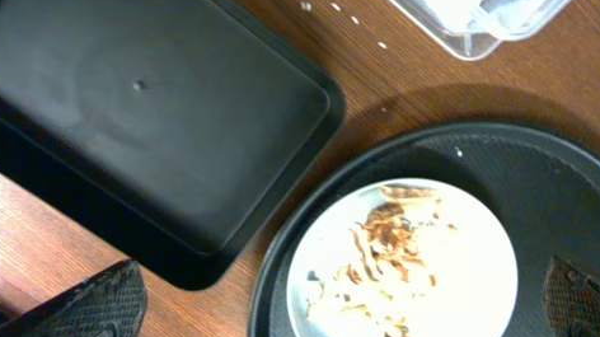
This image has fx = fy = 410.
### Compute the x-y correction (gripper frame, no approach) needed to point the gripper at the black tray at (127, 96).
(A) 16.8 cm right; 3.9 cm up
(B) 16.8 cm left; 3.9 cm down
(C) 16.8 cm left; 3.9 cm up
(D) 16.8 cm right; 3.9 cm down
B

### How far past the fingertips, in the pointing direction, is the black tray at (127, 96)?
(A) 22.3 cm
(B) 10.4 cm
A

